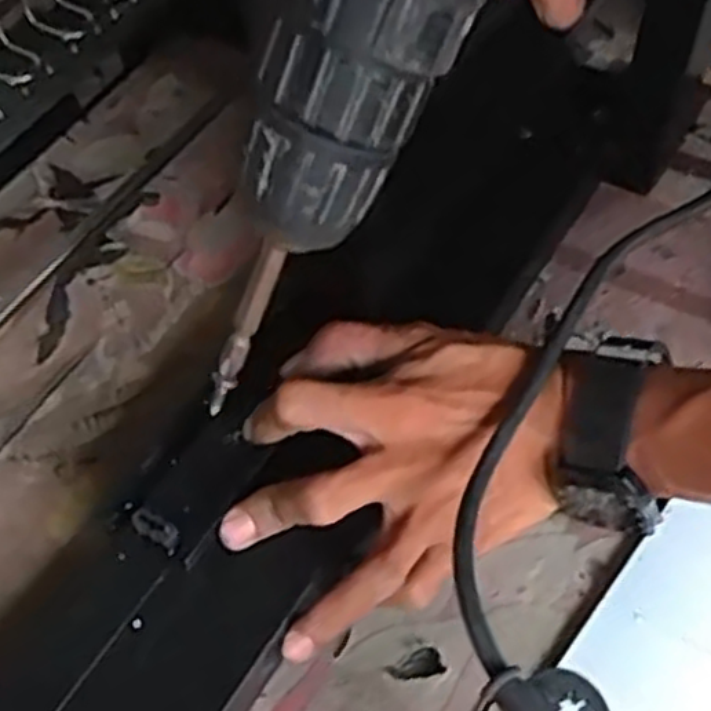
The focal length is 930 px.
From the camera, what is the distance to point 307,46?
0.212 meters

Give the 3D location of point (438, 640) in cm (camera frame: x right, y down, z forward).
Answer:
(3.2, 10.9, 34.4)

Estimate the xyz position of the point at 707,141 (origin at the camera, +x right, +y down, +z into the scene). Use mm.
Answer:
(187, -111, 513)

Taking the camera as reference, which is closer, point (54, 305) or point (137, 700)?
point (137, 700)

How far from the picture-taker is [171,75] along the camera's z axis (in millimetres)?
563

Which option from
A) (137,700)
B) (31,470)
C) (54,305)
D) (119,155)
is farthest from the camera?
(119,155)

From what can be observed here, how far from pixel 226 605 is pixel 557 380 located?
15.3 centimetres

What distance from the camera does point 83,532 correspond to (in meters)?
0.377

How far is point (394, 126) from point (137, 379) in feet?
0.790

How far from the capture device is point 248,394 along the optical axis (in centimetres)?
39.0

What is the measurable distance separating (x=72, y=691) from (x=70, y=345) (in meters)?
0.180

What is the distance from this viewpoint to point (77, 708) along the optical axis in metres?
0.309

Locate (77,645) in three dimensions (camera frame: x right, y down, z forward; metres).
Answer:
(-0.103, 0.107, 0.332)

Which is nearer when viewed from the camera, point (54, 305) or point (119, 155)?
point (54, 305)

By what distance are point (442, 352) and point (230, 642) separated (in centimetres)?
13.5

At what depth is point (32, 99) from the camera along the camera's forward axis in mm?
502

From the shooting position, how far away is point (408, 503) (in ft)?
1.138

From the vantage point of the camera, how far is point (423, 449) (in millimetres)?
344

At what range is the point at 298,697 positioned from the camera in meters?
0.335

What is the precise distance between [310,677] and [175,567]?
6.6cm

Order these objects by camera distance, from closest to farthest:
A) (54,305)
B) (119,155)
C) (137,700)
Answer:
(137,700), (54,305), (119,155)

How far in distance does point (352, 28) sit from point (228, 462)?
0.652 ft
